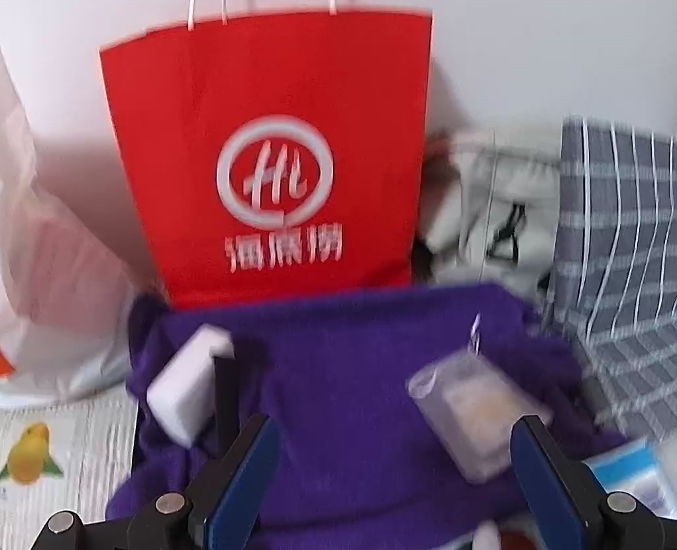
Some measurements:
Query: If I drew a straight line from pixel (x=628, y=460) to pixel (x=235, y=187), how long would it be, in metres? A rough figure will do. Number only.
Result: 0.34
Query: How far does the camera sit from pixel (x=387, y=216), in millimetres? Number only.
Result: 327
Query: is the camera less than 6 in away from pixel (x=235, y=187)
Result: Nope.
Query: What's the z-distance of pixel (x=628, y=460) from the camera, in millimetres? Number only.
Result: 200
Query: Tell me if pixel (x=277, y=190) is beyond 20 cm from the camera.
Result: Yep.
